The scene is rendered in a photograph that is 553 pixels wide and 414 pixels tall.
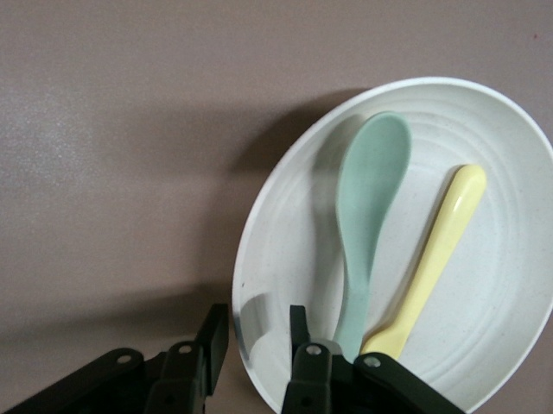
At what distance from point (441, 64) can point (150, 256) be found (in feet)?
0.597

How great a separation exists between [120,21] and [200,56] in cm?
3.4

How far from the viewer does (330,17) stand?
0.160m

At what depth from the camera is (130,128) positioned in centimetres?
14.4

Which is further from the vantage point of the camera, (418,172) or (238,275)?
(418,172)

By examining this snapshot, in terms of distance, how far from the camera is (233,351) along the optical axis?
179 mm

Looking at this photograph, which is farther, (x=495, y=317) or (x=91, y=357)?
(x=495, y=317)

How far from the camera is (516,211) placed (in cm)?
20.4

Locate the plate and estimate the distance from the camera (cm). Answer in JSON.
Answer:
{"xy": [511, 285], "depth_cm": 21.2}

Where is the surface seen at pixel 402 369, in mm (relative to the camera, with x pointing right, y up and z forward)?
(40, -52, 108)

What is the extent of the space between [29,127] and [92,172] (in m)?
0.028

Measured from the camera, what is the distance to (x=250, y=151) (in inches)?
6.36

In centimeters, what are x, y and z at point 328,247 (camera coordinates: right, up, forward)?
(2.7, -2.0, 18.1)

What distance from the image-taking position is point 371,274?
0.191 m

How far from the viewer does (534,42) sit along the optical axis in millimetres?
196

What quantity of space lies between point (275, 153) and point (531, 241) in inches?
6.71

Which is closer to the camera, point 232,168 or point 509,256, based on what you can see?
point 232,168

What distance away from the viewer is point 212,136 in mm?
155
